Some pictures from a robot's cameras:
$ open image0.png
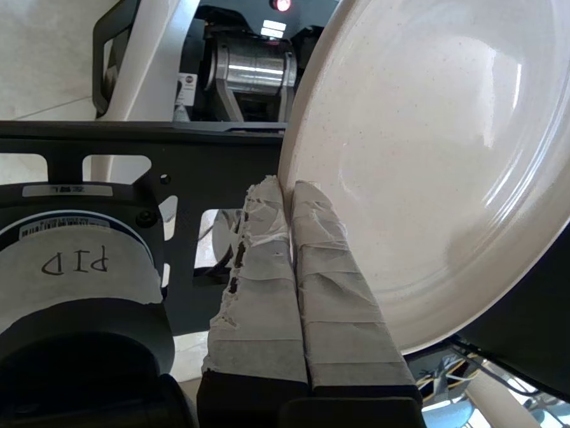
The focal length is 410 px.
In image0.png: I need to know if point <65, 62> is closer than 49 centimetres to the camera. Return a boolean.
false
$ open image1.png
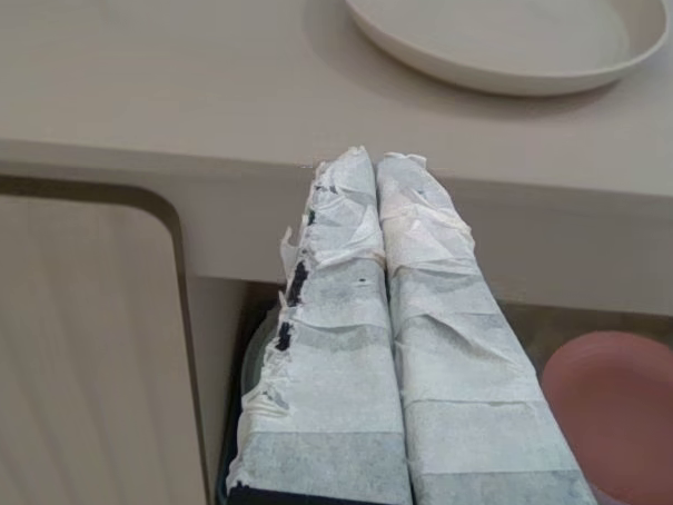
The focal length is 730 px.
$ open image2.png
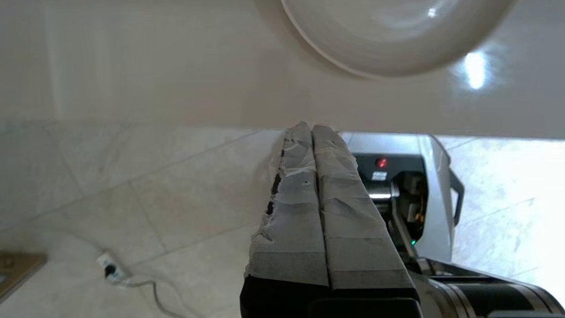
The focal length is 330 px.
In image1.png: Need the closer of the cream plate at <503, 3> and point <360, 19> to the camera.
point <360, 19>
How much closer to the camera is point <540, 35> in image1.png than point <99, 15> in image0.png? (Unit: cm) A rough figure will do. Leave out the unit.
38
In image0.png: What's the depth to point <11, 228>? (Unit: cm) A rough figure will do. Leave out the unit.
17
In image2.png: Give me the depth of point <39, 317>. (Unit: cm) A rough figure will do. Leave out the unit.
141
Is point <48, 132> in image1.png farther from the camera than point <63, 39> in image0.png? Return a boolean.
false
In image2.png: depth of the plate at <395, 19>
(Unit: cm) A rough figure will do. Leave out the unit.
28
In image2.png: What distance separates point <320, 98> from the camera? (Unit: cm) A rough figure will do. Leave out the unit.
29
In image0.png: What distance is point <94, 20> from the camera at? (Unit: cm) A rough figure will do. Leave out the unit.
83
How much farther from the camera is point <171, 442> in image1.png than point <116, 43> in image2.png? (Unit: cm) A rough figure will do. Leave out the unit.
26
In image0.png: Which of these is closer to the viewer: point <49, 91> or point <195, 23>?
point <195, 23>
